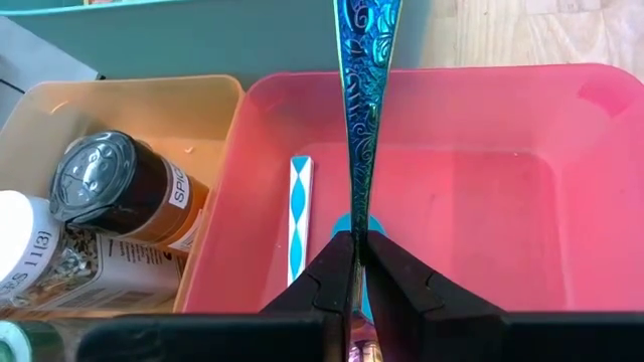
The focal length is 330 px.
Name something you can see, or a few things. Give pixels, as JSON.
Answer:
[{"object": "patterned handle", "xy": [358, 120]}]

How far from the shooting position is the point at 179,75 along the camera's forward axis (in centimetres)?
20.1

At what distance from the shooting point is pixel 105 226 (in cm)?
13.4

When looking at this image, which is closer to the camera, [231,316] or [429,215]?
[231,316]

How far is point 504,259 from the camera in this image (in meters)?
0.178

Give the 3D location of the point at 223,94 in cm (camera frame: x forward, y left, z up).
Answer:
(20.2, 6.3, 5.6)

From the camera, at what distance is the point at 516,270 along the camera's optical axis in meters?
0.175

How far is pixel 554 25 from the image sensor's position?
0.226 meters

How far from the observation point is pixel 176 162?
0.260 meters

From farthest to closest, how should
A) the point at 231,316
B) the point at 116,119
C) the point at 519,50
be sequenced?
the point at 116,119, the point at 519,50, the point at 231,316

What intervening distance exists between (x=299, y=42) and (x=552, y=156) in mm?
158

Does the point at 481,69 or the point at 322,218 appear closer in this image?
the point at 481,69

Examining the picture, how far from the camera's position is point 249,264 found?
0.193 metres

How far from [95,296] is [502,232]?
21.7 centimetres

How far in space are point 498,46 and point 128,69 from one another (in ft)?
0.827

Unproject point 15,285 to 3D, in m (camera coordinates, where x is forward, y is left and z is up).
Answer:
(0.131, 0.125, -0.041)

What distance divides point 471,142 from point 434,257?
0.247 feet

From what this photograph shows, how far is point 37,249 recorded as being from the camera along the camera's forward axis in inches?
5.16
